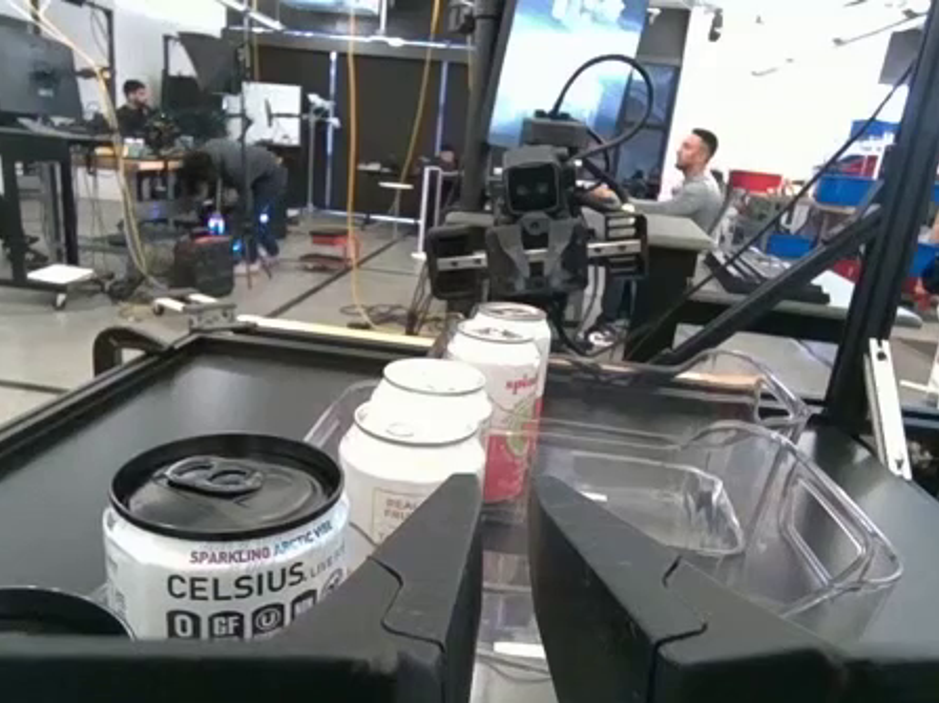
**Could you tell me how far to the left or right the white can near (225, 517) is from the fingers?
A: right: 0.06 m B: left: 0.06 m**
B

**distance camera the white can near (225, 517)
A: 0.15 m B: 1.53 m C: 0.33 m D: 0.71 m**
A

